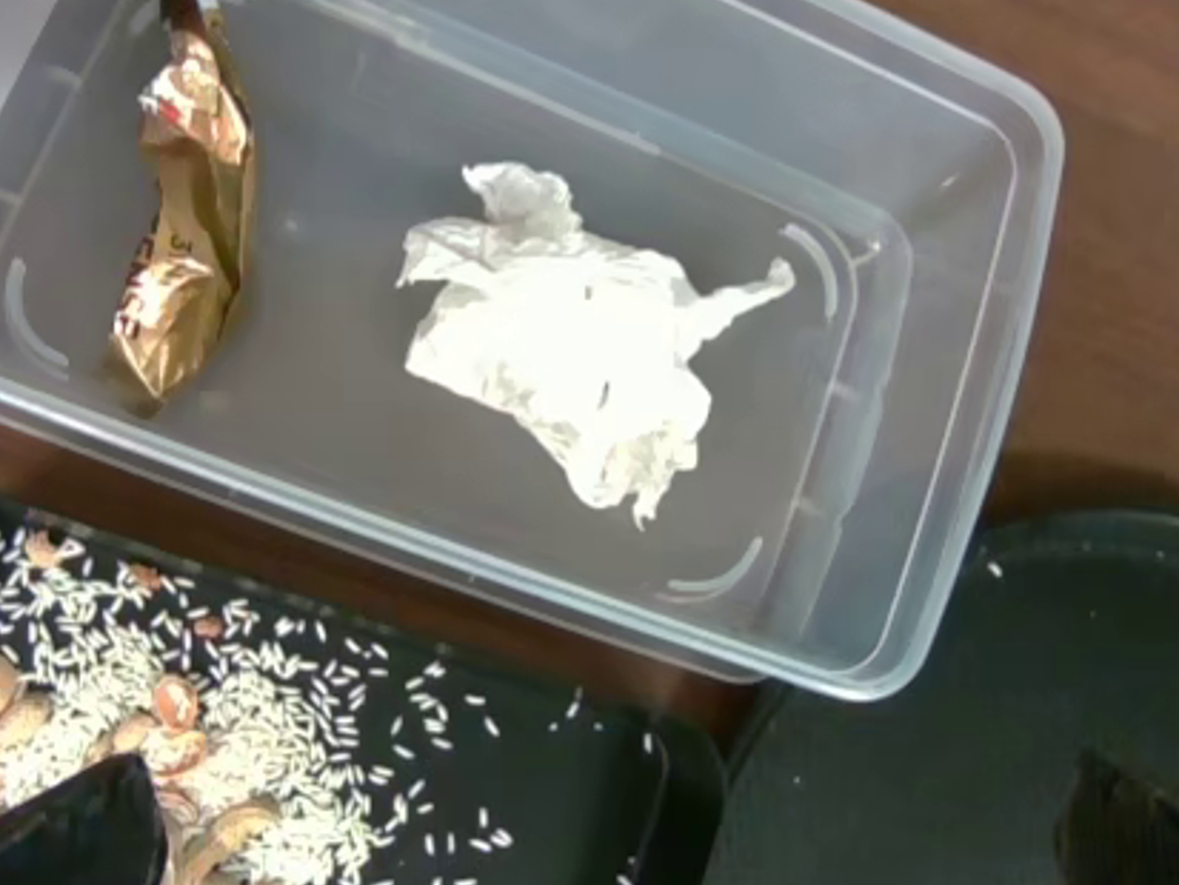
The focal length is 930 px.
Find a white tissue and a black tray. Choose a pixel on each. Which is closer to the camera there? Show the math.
White tissue: pixel (563, 332), depth ≈ 29.7 cm
Black tray: pixel (600, 783), depth ≈ 32.7 cm
Comparison: 29.7 < 32.7
Closer to the camera: white tissue
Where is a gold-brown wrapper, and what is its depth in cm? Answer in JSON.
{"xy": [175, 315], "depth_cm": 28.9}
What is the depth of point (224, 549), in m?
0.32
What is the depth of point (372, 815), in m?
0.31
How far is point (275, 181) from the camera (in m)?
0.33
